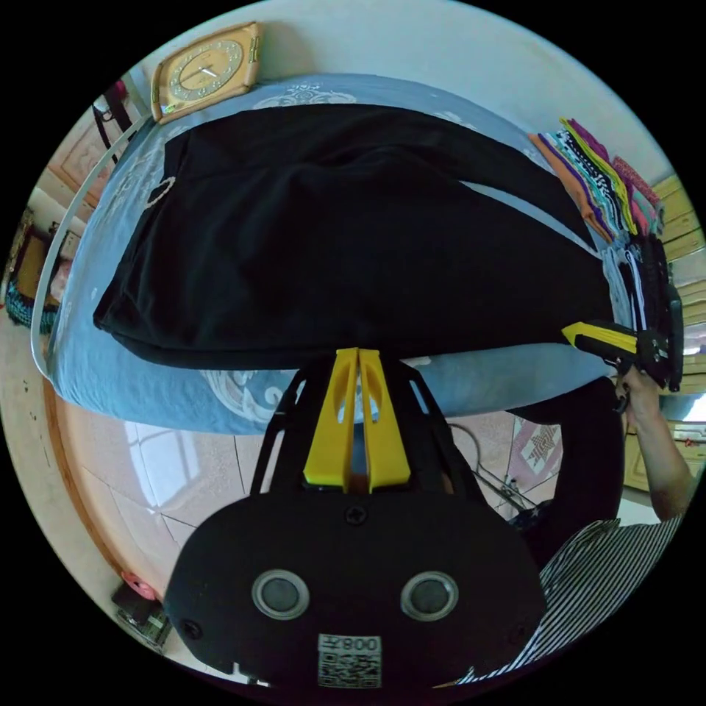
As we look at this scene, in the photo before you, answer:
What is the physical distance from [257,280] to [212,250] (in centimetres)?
7.8

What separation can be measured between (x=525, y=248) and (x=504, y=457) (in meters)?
1.128

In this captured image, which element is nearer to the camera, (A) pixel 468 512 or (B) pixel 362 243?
(A) pixel 468 512

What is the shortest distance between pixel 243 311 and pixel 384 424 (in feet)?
0.605

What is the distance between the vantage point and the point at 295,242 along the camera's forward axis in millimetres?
200

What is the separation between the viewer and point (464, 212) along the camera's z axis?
0.230 meters

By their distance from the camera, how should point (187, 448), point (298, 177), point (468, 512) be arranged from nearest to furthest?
point (468, 512), point (298, 177), point (187, 448)

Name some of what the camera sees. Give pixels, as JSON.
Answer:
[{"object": "pale wall", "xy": [456, 66]}]

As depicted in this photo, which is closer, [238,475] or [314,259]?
[314,259]

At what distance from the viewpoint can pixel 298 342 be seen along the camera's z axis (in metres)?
0.201

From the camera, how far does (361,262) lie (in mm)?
210

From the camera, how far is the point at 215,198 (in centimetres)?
18.9

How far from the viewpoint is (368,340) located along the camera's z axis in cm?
20.9

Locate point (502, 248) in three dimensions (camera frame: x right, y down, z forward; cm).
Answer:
(22.2, -16.5, 23.7)

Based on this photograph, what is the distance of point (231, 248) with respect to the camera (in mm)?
190

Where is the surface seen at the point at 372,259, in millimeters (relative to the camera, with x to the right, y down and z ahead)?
(19, -109, 212)

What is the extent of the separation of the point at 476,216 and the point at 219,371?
15.71 inches

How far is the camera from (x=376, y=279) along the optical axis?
0.696ft
